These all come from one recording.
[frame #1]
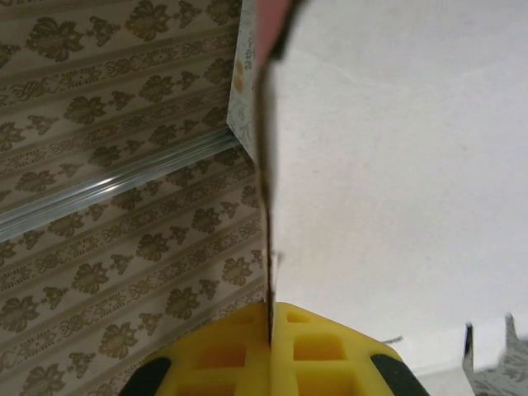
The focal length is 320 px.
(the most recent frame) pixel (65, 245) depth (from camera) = 68.1 cm.
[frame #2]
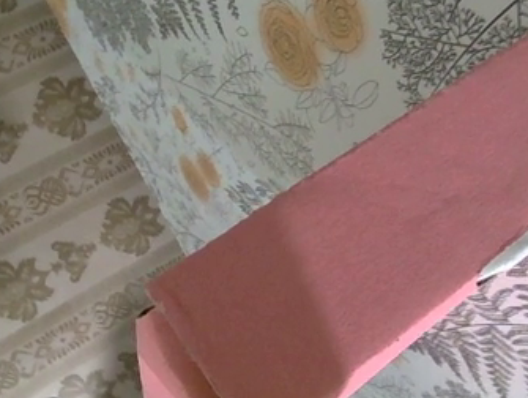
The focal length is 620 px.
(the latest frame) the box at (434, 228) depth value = 9.8 cm.
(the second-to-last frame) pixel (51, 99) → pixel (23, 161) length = 14.8 cm.
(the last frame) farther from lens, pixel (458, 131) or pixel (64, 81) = Pixel (64, 81).
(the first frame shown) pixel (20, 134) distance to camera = 53.3 cm.
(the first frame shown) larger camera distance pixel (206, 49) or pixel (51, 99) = Pixel (206, 49).
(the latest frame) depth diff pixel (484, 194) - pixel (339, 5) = -12.8 cm.
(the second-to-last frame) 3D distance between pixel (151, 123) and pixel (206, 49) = 19.9 cm.
